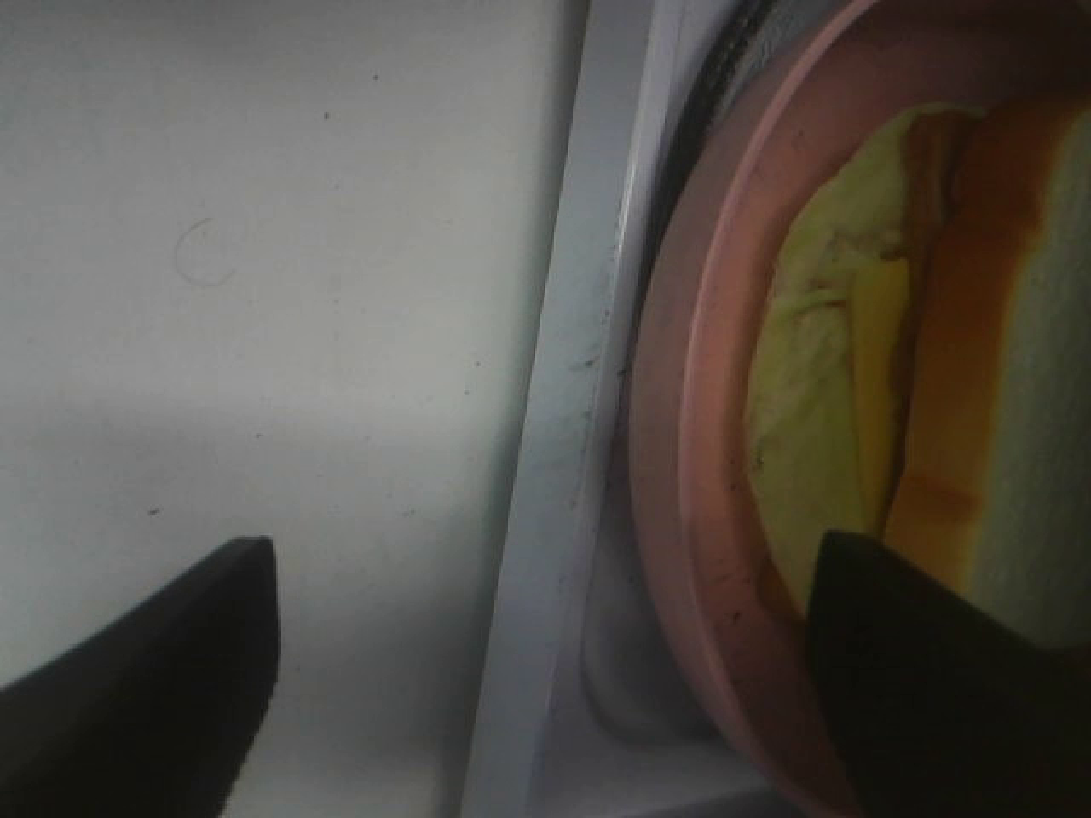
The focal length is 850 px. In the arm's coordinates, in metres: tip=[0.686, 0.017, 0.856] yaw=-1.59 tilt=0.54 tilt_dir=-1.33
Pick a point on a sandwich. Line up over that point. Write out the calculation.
Sandwich: pixel (853, 375)
Going straight down, the gripper lands at: (316, 416)
Gap right in the image ~ 0.104 m
Gap up in the image ~ 0.013 m
Image right, in the arm's axes = (cos(yaw), sin(yaw)) = (cos(-1.59), sin(-1.59)) = (-0.019, -1.000)
Image up, in the arm's axes = (-sin(yaw), cos(yaw)) = (1.000, -0.019)
Move = gap right * image right + gap up * image up = 0.104 * (-0.019, -1.000) + 0.013 * (1.000, -0.019) = (0.011, -0.104) m
Target = tip + move = (0.686, 0.017) + (0.011, -0.104) = (0.697, -0.087) m
Length of the move = sqrt(0.011**2 + (-0.104)**2) = 0.105 m
Lined up already (within 0.02 m)? 0.105 >= 0.02, so no
